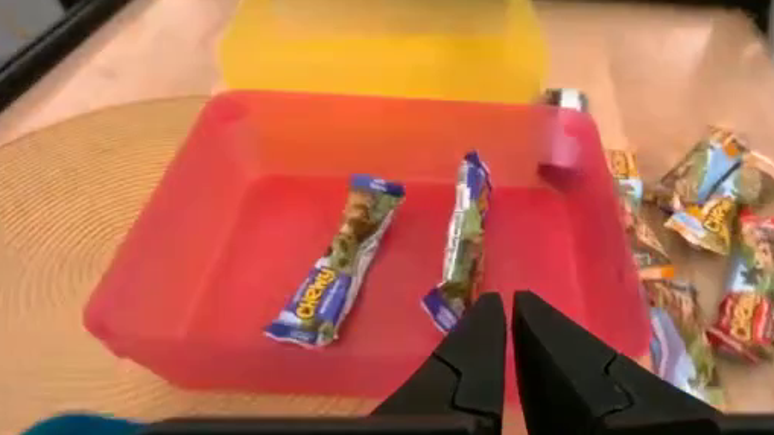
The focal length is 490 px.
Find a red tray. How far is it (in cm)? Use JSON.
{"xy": [233, 230], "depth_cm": 33.6}
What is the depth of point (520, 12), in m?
0.436
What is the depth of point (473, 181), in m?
0.325
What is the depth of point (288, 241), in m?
0.332
